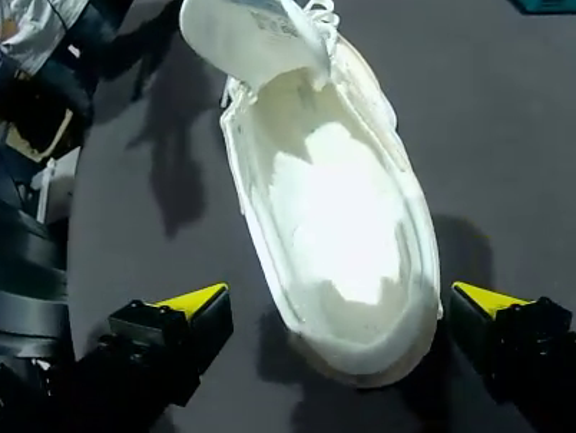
Q: Which is farther away in this picture, the surface at (197,45) or the surface at (437,93)?
A: surface at (437,93)
Q: Which lies at a shorter distance from the camera: the tongue near (251,12) or the surface at (176,131)?
A: tongue near (251,12)
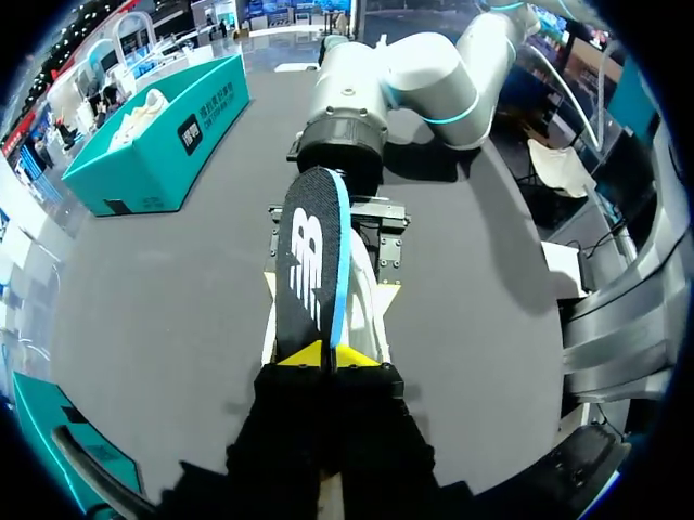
Q: Which is farther away in this picture, the surface at (460,431) or the thin dark insole near (309,254)?
A: surface at (460,431)
Q: Which lies at a shorter distance from the camera: the surface at (453,268) or the surface at (529,202)?
A: surface at (453,268)
